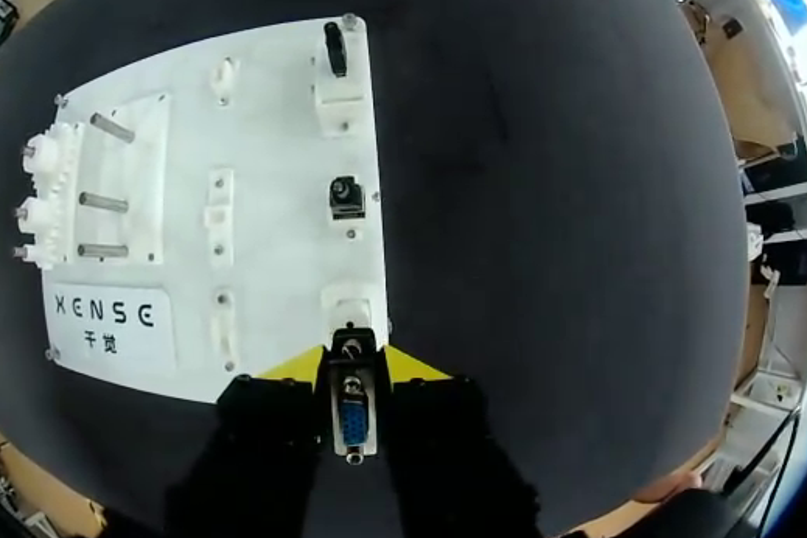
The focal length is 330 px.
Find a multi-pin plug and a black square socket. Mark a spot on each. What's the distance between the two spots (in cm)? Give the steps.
Multi-pin plug: pixel (350, 422), depth ≈ 9.8 cm
Black square socket: pixel (342, 195), depth ≈ 16.1 cm
Gap across the image ≈ 8.3 cm
Depth gap = 16.1 − 9.8 = 6.3 cm
Total distance = √(gap across the image² + depth gap²) = √(8.3² + 6.3²) = 10.4 cm
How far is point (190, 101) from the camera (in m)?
0.19
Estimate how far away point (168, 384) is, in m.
0.18
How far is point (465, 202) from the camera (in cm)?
19.3
